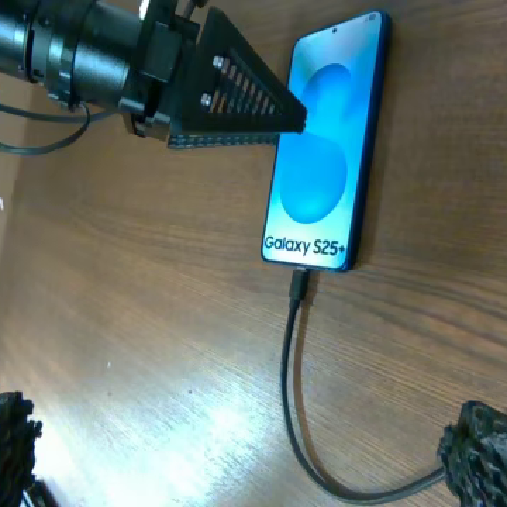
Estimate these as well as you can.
(1) sideways move needed to align with the phone?
Solution: Around 4.8cm right.
(2) Robot self-check: advance 10cm in gripper direction; still short of the phone? (Y/N)
Solution: Y
(3) How far is the phone from the tool's pointing line, up or down, in the wrist camera image?
Solution: Go 0.4cm up.
